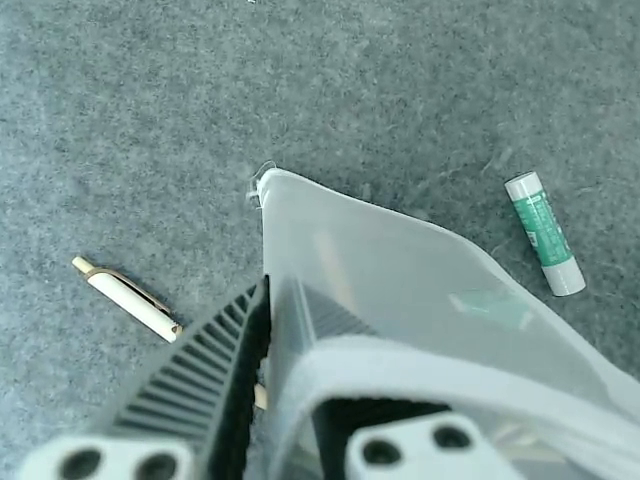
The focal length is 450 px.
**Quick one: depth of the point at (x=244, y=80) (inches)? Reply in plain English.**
The depth of the point at (x=244, y=80) is 10.0 in.

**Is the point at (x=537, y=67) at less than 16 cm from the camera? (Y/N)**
N

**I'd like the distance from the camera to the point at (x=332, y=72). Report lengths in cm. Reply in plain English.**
The camera is separated from the point at (x=332, y=72) by 25.9 cm.

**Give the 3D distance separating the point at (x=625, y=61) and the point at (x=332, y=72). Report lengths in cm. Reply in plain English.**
Straight-line distance, the point at (x=625, y=61) to the point at (x=332, y=72): 17.8 cm.

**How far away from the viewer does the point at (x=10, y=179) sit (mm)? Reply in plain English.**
The depth of the point at (x=10, y=179) is 245 mm.

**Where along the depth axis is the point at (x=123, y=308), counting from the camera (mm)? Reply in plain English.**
From the viewpoint of this photo, the point at (x=123, y=308) is 246 mm away.

